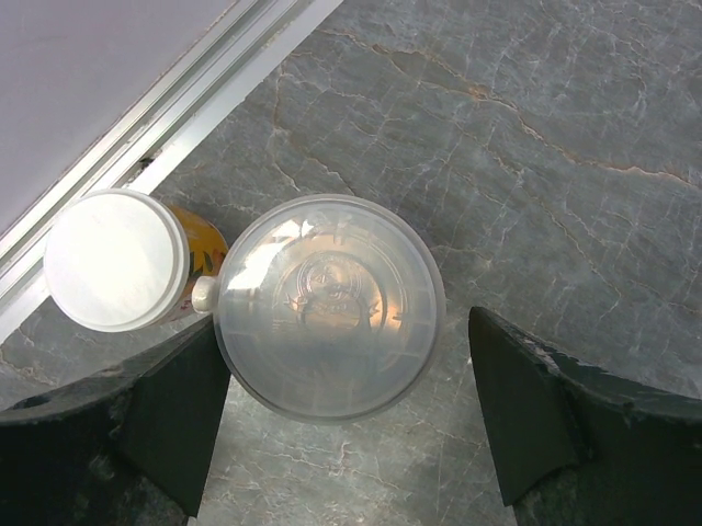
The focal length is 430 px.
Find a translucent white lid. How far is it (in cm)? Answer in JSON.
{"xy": [330, 311], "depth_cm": 11.9}
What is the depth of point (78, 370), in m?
0.264
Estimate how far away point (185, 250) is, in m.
0.196
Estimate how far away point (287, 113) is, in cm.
26.6
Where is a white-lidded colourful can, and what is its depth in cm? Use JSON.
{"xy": [125, 256], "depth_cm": 19.1}
